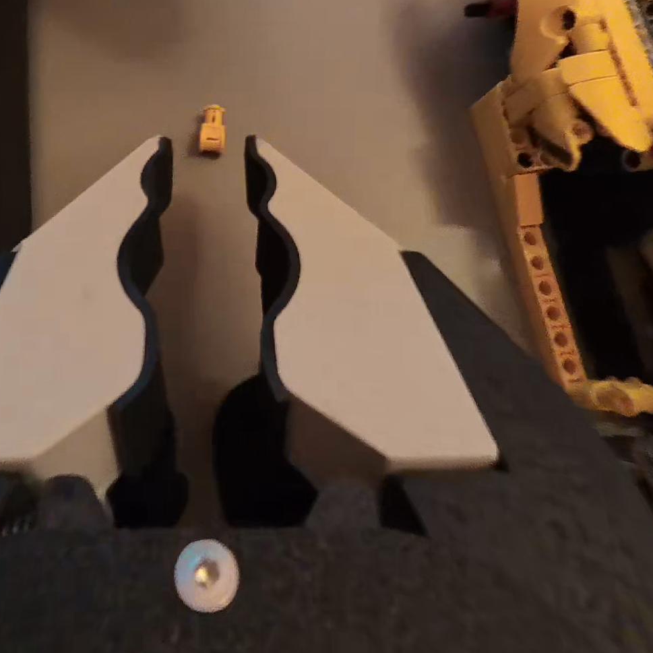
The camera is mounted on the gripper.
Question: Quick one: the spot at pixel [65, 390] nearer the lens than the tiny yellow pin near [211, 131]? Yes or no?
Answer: yes

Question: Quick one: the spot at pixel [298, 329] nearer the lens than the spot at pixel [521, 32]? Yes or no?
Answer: yes

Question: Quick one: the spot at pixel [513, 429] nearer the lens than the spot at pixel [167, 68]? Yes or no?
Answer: yes

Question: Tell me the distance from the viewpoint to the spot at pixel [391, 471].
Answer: Depth: 71 millimetres.

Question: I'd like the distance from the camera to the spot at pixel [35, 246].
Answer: Somewhere near 87 millimetres.

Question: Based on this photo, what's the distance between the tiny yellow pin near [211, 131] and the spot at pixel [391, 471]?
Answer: Close to 128 millimetres.

